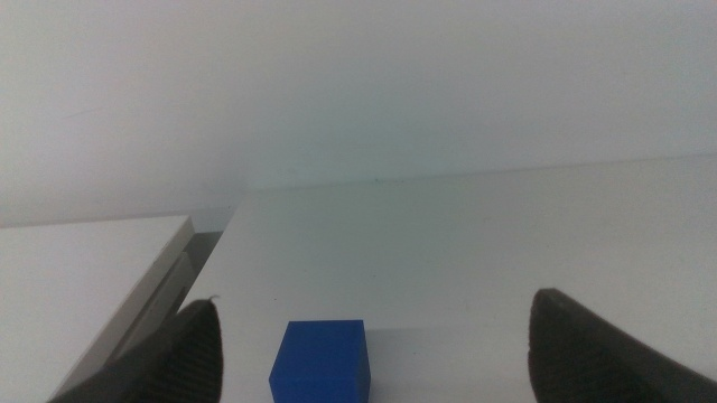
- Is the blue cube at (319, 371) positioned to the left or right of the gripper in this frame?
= left
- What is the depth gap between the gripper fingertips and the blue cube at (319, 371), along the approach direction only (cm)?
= 14.0
